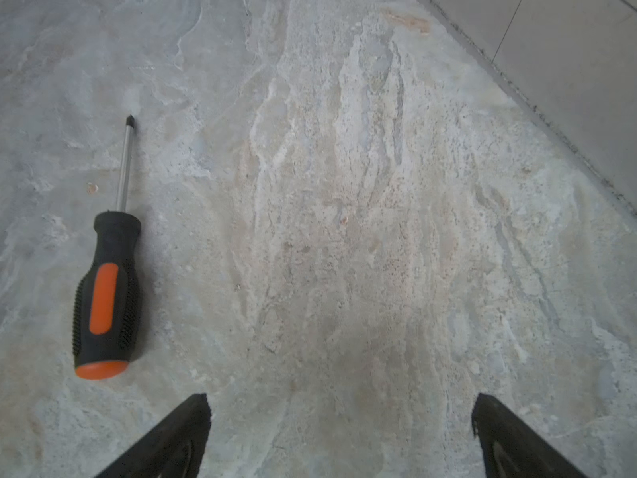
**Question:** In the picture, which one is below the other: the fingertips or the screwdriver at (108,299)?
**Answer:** the fingertips

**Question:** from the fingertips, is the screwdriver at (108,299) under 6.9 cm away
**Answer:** nope

